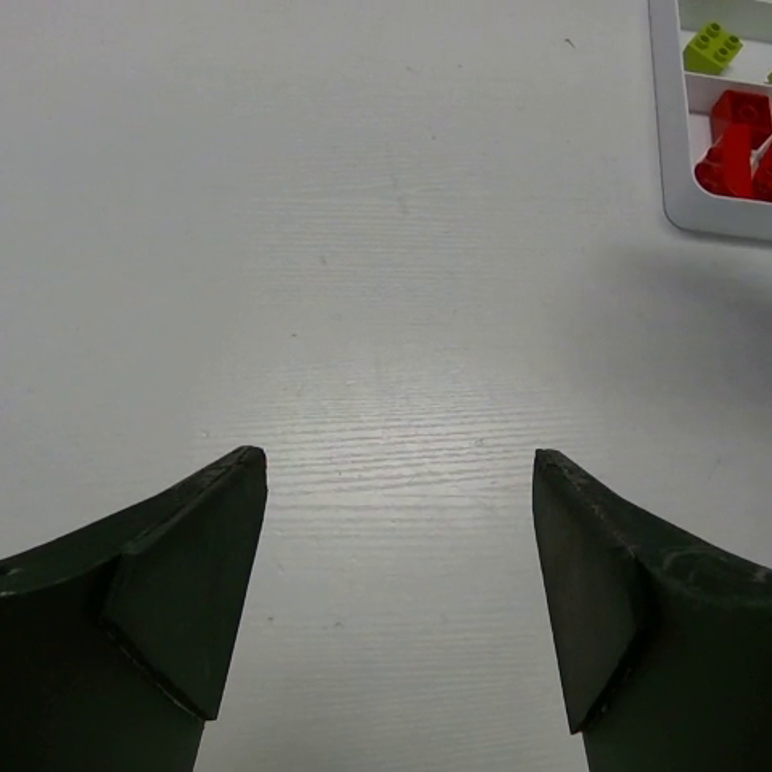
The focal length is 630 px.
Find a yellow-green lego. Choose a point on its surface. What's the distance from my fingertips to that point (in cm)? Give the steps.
Where the fingertips would meet: pixel (396, 463), depth ≈ 14.9 cm
Yellow-green lego: pixel (708, 55), depth ≈ 44.9 cm
Forward = object depth - fingertip depth = 44.9 - 14.9 = 30.0 cm
Right of the fingertips ≈ 21.3 cm
Down from the fingertips ≈ -25.8 cm
Straight-line distance = √(forward² + right² + down²) = √(30.0² + 21.3² + (-25.8)²) = 44.9 cm
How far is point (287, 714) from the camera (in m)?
0.305
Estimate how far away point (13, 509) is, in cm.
32.1
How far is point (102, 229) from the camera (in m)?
0.376
